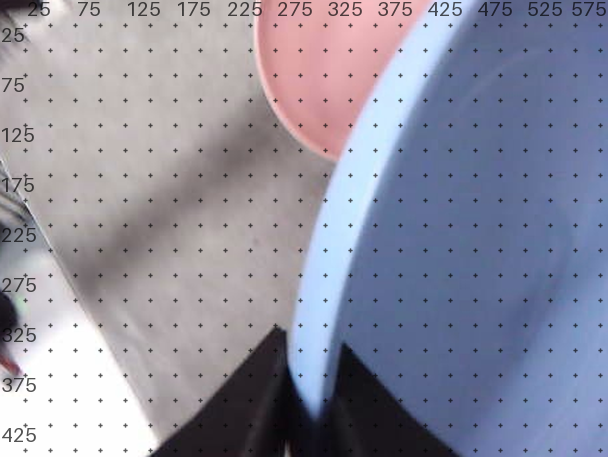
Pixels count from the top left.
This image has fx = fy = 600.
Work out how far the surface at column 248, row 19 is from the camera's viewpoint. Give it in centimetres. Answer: 64.7
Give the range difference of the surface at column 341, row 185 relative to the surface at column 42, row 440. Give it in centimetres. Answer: -40.2
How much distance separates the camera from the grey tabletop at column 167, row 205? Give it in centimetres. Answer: 56.7
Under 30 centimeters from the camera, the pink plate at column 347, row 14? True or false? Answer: False
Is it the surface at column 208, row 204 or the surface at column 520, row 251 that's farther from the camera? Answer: surface at column 208, row 204
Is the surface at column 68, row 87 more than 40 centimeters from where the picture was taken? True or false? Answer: True
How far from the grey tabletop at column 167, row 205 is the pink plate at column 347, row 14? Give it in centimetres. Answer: 24.4
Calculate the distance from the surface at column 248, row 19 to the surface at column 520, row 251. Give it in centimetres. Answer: 54.5
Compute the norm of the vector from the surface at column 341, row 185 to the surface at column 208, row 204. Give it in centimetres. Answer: 46.5
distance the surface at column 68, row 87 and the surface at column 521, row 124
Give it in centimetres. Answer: 65.7
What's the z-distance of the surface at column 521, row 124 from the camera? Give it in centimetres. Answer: 15.2
